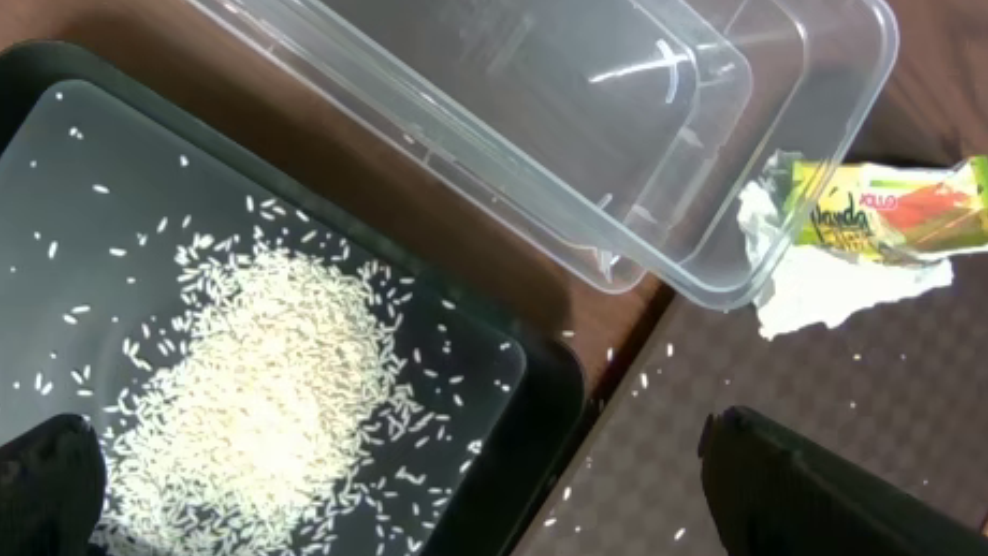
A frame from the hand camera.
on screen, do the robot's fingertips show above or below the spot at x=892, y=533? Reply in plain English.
The robot's fingertips appear above the spot at x=892, y=533 in the picture.
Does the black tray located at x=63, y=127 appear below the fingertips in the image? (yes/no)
No.
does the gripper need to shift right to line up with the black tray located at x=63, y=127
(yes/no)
no
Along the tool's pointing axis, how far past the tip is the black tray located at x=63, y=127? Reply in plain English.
The forward distance from the fingertips along the tool axis to the black tray located at x=63, y=127 is 19 cm.
